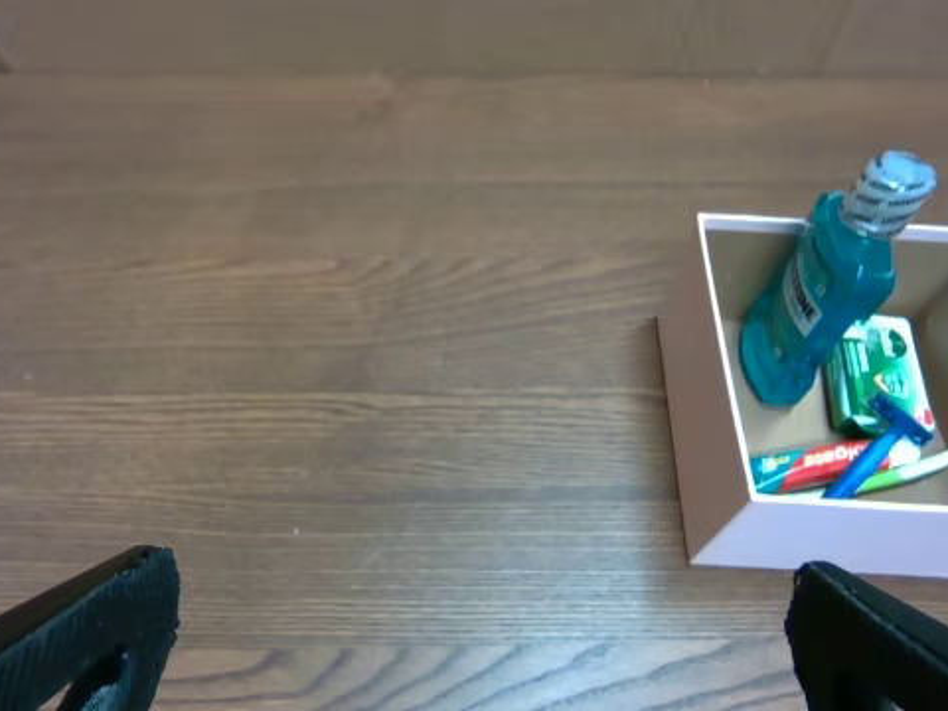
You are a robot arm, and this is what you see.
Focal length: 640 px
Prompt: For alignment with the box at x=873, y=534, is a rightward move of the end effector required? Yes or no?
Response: Yes

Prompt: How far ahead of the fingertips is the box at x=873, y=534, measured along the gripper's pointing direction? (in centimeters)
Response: 17.5 cm

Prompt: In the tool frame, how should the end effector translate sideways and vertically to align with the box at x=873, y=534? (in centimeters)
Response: Right: 19.6 cm and down: 14.6 cm

